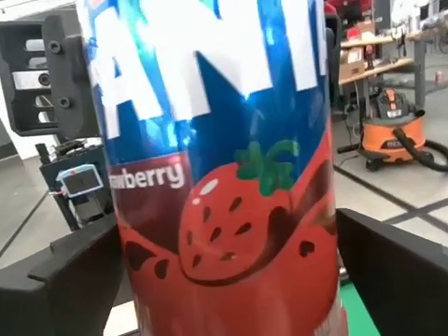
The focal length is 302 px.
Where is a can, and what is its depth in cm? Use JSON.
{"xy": [220, 187], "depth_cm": 7.0}
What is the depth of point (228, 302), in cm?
7.3
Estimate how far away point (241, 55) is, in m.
0.067
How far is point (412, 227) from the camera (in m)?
1.918
